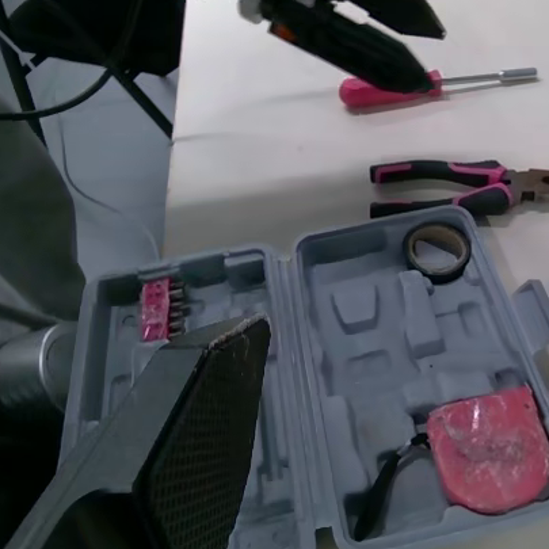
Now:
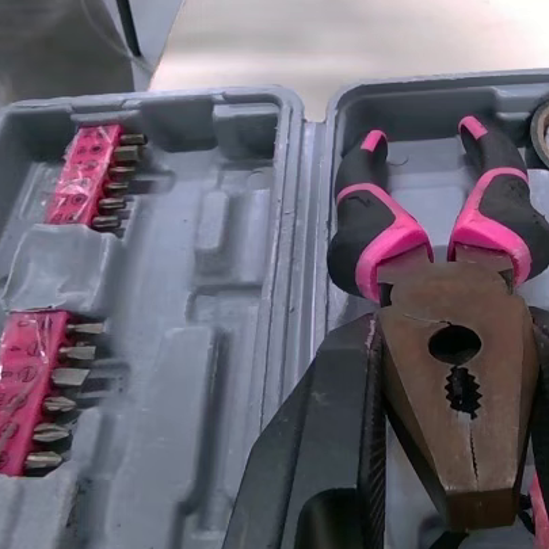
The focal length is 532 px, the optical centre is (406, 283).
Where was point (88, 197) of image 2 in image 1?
[163, 323]
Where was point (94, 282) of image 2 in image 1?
hidden
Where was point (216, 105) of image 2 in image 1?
[225, 258]
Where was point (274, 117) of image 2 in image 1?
[261, 261]
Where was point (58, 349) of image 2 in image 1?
hidden
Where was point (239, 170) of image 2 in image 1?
[242, 293]
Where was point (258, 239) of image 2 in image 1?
hidden
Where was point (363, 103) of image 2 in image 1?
[310, 245]
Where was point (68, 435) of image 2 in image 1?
hidden
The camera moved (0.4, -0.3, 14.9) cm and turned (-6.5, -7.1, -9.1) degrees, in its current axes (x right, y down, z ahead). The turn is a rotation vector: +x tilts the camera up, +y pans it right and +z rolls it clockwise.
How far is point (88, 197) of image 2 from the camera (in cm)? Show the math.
Match in image 1: (163, 323)
Lens distortion: small
With the camera's turn undone = (163, 323) rotated by (6.5, 7.1, 9.1) degrees = (240, 230)
Shift in x = 240 - 88 = 152 px
Pixels from centre = 240 - 406 = -166 px
Depth = (focal length * move right - pixels from centre * move ahead) / shift = (532 * 0.4 - (-166) * 14.9) / 152 = (212.8 - (-2473.4)) / 152 = 2686.2 / 152 = 17.7 cm
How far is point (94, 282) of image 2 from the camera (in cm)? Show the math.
Match in image 1: hidden, so can't triangulate
Estimated depth ≈ 16.6 cm
